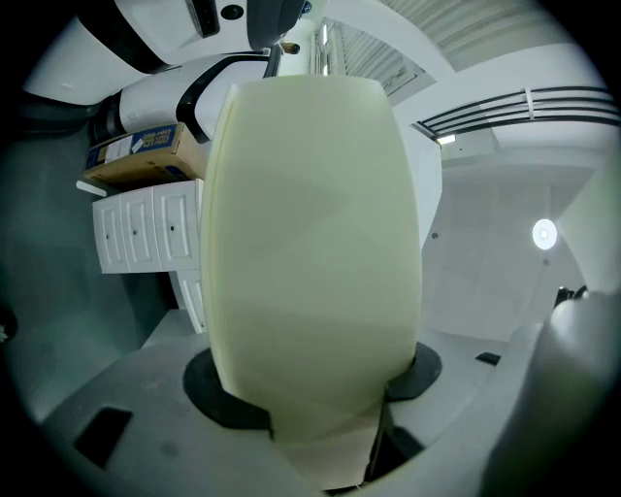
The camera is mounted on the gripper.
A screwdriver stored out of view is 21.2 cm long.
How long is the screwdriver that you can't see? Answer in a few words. 21.2 cm
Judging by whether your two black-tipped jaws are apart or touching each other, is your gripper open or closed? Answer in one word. Open
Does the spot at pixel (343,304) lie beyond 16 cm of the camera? no
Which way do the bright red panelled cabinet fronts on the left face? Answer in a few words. The cabinet fronts are white, not red.
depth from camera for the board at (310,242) 6.6 cm
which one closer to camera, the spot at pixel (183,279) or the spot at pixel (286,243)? the spot at pixel (286,243)
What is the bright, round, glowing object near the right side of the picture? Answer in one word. Light
